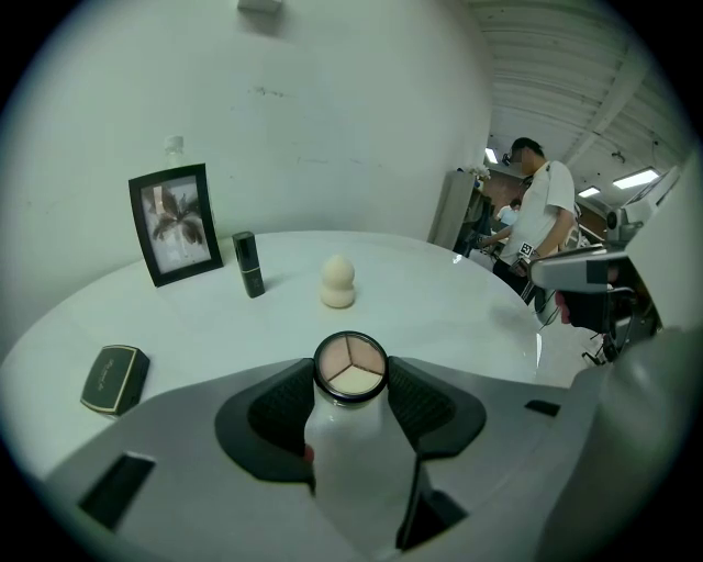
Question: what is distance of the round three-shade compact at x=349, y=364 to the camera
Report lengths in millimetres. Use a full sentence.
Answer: The round three-shade compact at x=349, y=364 sits 93 mm from the camera.

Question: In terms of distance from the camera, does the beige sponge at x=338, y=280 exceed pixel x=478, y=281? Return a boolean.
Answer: False

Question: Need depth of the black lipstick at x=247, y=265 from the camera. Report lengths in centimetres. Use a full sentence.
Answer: The camera is separated from the black lipstick at x=247, y=265 by 15.9 cm.

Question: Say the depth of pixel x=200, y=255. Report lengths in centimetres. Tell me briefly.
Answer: The z-distance from the camera to pixel x=200, y=255 is 19.7 cm.

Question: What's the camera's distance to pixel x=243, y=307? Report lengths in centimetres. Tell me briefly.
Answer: Pixel x=243, y=307 is at a depth of 16.6 cm.

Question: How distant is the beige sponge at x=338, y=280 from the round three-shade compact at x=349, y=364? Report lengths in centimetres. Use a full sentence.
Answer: Between the round three-shade compact at x=349, y=364 and the beige sponge at x=338, y=280, the distance is 8.8 cm.

